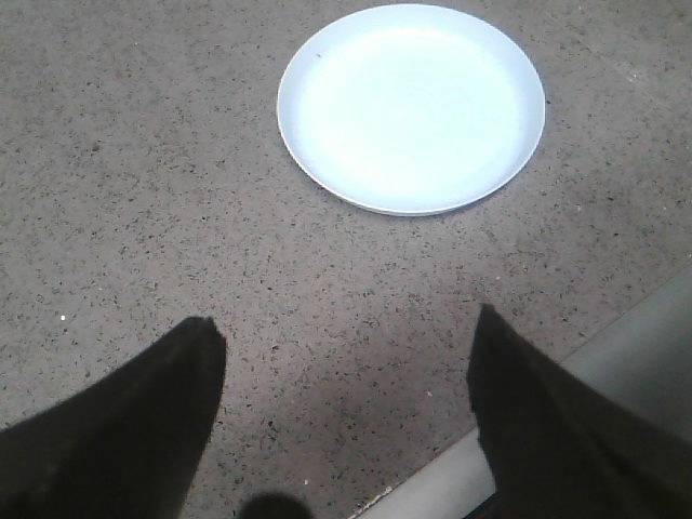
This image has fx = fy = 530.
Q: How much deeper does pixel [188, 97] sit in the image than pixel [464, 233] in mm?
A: ~62 millimeters
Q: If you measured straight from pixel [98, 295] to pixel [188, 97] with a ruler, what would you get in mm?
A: ~161 millimeters
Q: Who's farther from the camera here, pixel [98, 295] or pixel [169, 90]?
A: pixel [169, 90]
